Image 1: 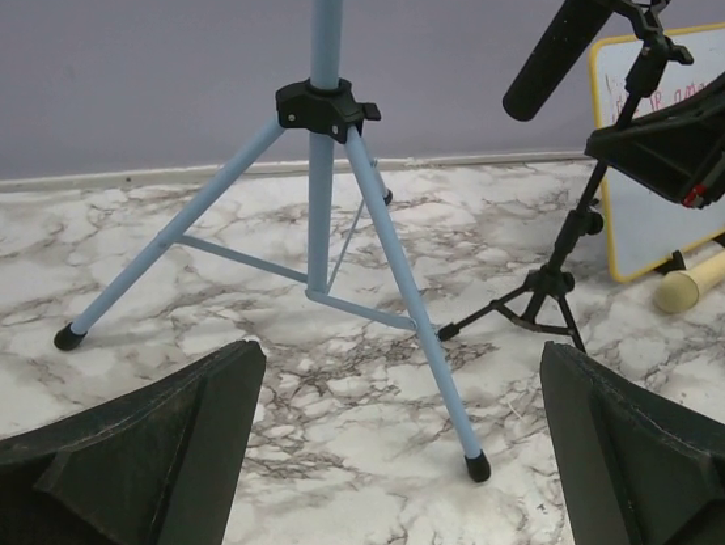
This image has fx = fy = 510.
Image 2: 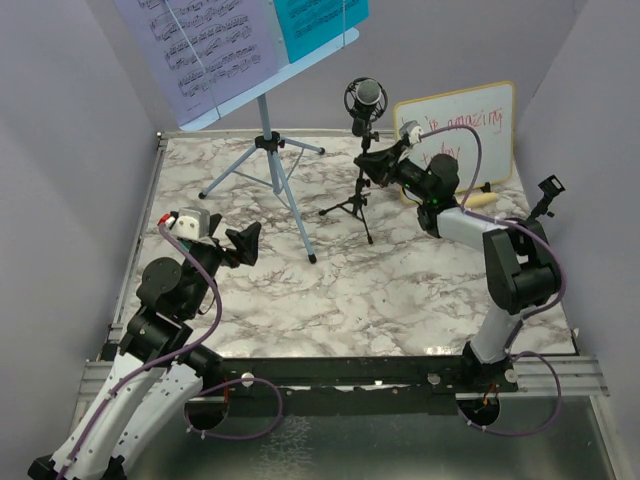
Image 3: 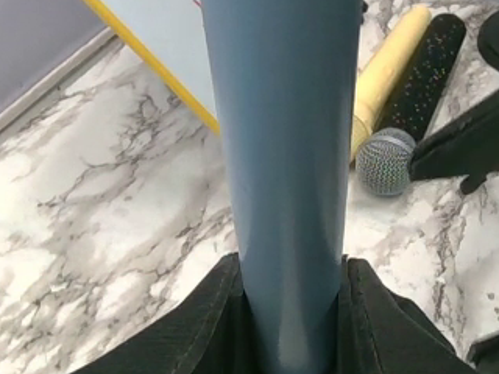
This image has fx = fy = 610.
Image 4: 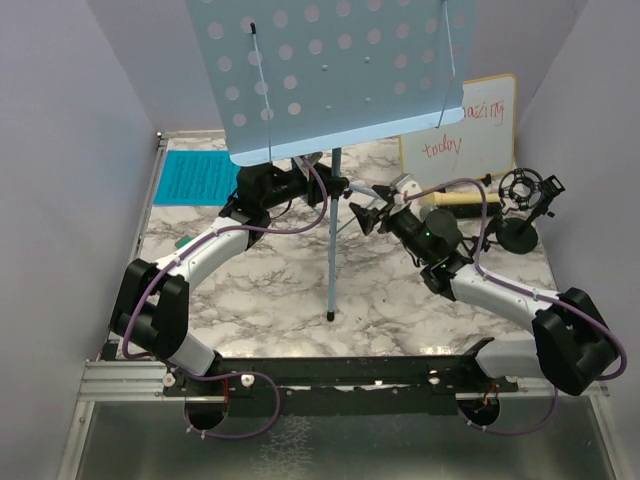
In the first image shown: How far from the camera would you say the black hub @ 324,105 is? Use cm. 34.6 centimeters
